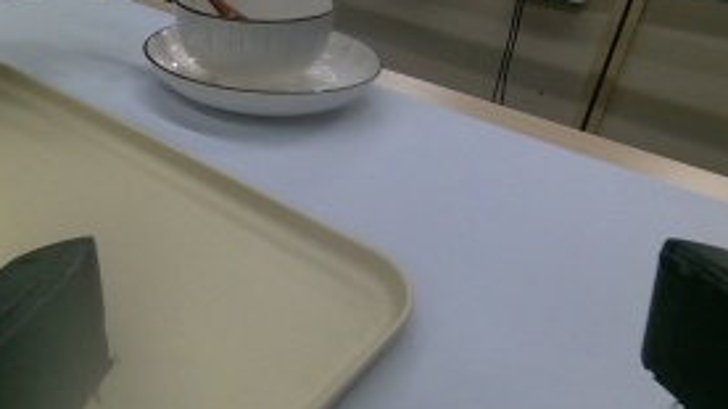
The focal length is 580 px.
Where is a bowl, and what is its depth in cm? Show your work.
Pixel: (262, 48)
Endpoints: (178, 30), (331, 30)
Span in the image = 331 − 178 = 153 px
Actual span ≈ 10.3 cm
Depth = focal length × actual span / span in the image = 580 × 10.3 / 153 = 39.0 cm
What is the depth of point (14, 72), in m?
0.40
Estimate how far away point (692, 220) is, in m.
0.34
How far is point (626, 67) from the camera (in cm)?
136.2
